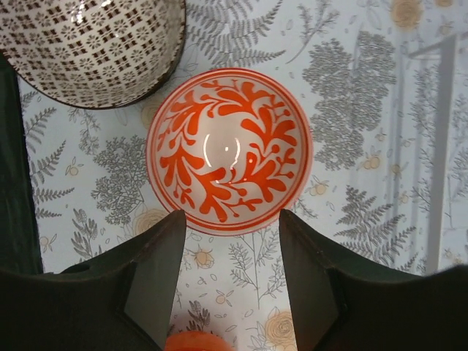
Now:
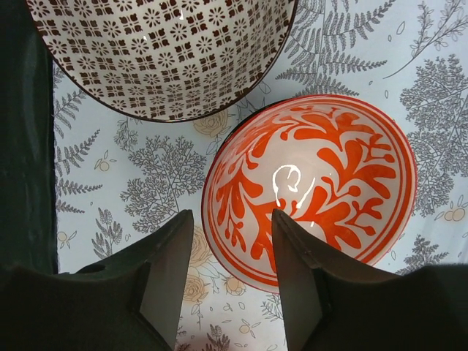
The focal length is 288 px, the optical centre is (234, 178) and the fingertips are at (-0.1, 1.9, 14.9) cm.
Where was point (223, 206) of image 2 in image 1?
[169, 173]
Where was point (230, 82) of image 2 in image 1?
[147, 79]
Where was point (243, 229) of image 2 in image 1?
[191, 193]
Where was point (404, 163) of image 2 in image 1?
[296, 113]
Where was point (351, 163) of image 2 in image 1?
[267, 127]
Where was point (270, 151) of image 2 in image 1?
[203, 129]
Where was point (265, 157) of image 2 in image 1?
[200, 134]
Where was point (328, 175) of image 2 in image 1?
[254, 141]
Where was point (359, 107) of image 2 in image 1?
[251, 75]
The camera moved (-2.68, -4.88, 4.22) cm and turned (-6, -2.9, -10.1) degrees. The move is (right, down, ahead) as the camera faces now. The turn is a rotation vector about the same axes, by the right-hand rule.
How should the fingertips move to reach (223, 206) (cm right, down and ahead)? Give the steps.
Match in image 1: (169, 173)
Lens distortion: small
Corrected for the turn = (169, 173) rotated by (6, 2.9, 10.1) degrees = (188, 133)
Parallax in y = 133 - 206 = -73 px
Pixels from centre = 133 - 178 = -45 px
Depth = (focal length * move down - pixels from centre * move ahead) / parallax = (288 * (-4.88) - (-45) * 4.22) / (-73) = (-1405.44 - (-189.9)) / (-73) = -1215.54 / (-73) = 16.7 cm
Right of the camera = (x - centre x) * depth / focal length = (223 - 234) * 16.7 / 288 = -0.6 cm
Down from the camera = (y - centre y) * depth / focal length = (206 - 178) * 16.7 / 288 = 1.6 cm
From the fingertips = (right, down, depth) - fingertips = (-0.6, 1.6, 16.7) - (-0.1, 1.9, 14.9) = (-0.5, -0.3, 1.8) cm
Between the fingers? maybe
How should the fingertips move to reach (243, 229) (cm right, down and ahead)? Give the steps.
Match in image 1: (191, 193)
Lens distortion: small
Corrected for the turn = (191, 193) rotated by (6, 2.9, 10.1) degrees = (206, 157)
Parallax in y = 157 - 229 = -72 px
Pixels from centre = 157 - 178 = -21 px
Depth = (focal length * move down - pixels from centre * move ahead) / parallax = (288 * (-4.88) - (-21) * 4.22) / (-72) = (-1405.44 - (-88.62)) / (-72) = -1316.82 / (-72) = 18.3 cm
Right of the camera = (x - centre x) * depth / focal length = (243 - 234) * 18.3 / 288 = 0.6 cm
Down from the camera = (y - centre y) * depth / focal length = (229 - 178) * 18.3 / 288 = 3.2 cm
From the fingertips = (right, down, depth) - fingertips = (0.6, 3.2, 18.3) - (-0.1, 1.9, 14.9) = (0.7, 1.3, 3.4) cm
Between the fingers? no
